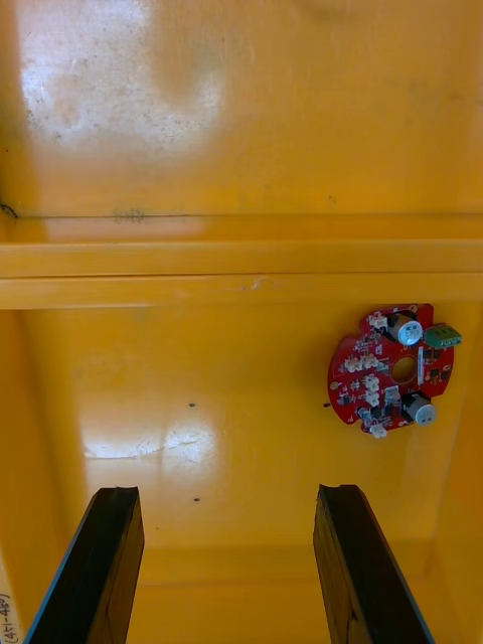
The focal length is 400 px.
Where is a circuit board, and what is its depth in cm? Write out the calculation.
Location: (366, 378)
Edges: (339, 415), (424, 335)
Size in pixels = sqrt((424 - 339)^2 + (415 - 335)^2) = 117 px
Actual size: about 7.6 cm
Depth = focal length * actual size / size in pixels = 400 * 7.6 / 117 = 26.0 cm
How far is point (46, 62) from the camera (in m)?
0.208
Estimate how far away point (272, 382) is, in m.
0.272
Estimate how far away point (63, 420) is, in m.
0.280
